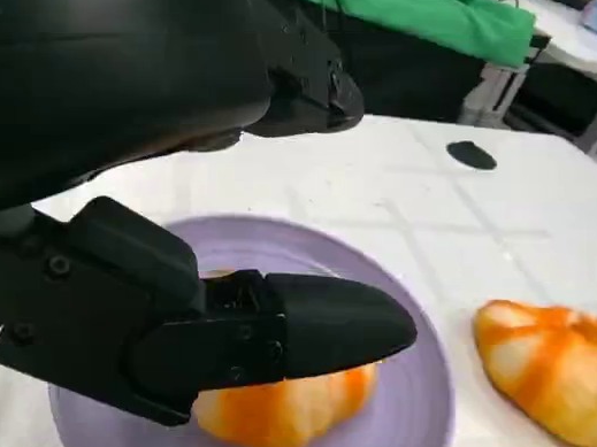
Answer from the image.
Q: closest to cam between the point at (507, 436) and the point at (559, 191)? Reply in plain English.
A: When the point at (507, 436) and the point at (559, 191) are compared by distance to the camera, the closer is the point at (507, 436).
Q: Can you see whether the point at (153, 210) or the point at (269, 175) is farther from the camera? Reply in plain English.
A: Checking the point at (153, 210) against the point at (269, 175), the farther from the camera turns out to be the point at (269, 175).
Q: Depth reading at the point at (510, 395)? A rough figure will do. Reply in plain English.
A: In camera coordinates, the point at (510, 395) has a depth of 27 centimetres.
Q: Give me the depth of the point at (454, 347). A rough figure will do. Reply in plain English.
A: From the viewpoint of this photo, the point at (454, 347) is 30 centimetres away.
